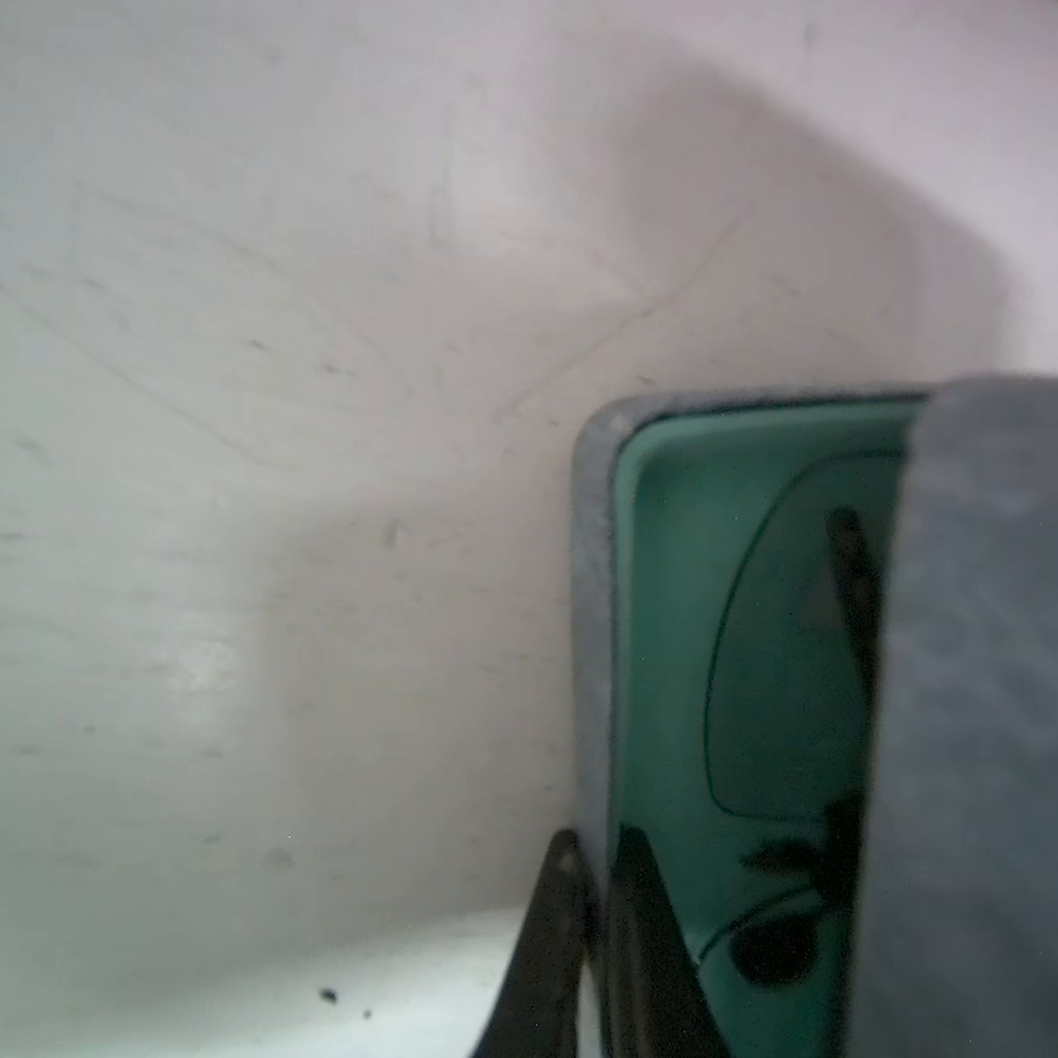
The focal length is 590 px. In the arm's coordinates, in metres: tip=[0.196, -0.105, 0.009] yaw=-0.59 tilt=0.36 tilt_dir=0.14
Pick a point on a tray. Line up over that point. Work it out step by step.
Tray: at (674, 641)
Going straight down, the gripper lands at: (598, 835)
Error right in the picture ≈ 0.010 m
Error up in the picture ≈ 0.035 m
Picture right, in the arm's axes = (cos(yaw), sin(yaw)) = (cos(-0.59), sin(-0.59)) = (0.831, -0.556)
Picture up, in the arm's axes = (-sin(yaw), cos(yaw)) = (0.556, 0.831)
Move = error right × picture right + error up × picture up = 0.010 × (0.831, -0.556) + 0.035 × (0.556, 0.831) = (0.028, 0.024) m
New position = tip + move = (0.196, -0.105) + (0.028, 0.024) = (0.224, -0.081) m
Length of the move = √(0.028² + 0.024²) = 0.037 m
Lined up before the move (within 0.02 m)? 0.037 ≥ 0.02, so no
